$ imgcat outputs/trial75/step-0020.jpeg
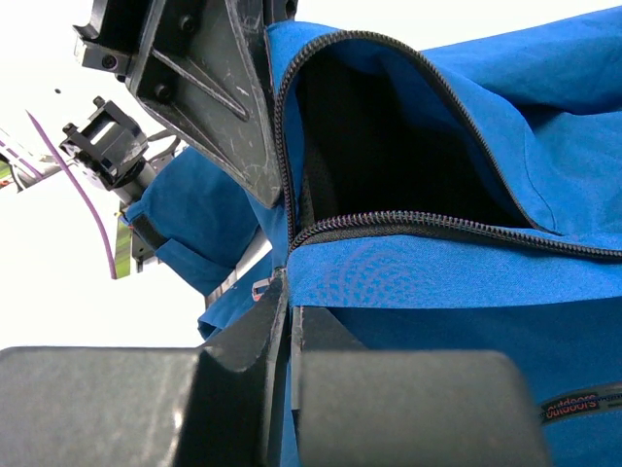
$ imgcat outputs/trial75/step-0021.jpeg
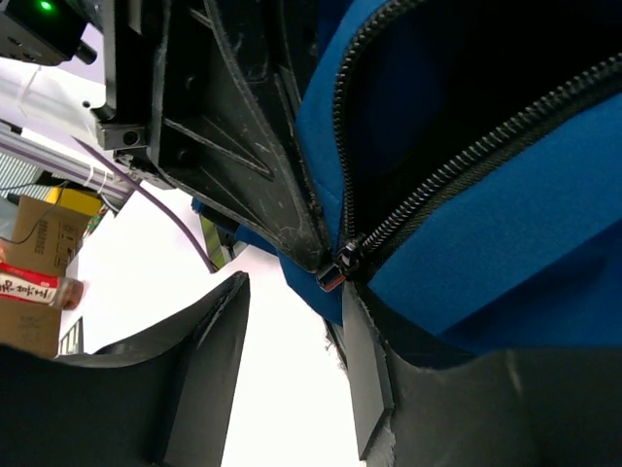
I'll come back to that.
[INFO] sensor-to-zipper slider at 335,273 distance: 132 millimeters.
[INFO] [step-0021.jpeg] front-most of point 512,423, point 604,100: Point 512,423.
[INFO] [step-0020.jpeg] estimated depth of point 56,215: 631 millimeters.
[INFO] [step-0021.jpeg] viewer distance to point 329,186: 125 millimeters.
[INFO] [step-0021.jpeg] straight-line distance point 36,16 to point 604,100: 251 millimeters.
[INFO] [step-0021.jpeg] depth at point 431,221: 93 millimeters.
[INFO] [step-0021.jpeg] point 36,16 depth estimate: 197 millimeters.
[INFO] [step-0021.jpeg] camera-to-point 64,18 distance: 206 millimeters.
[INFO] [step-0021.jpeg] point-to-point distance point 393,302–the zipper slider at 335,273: 29 millimeters.
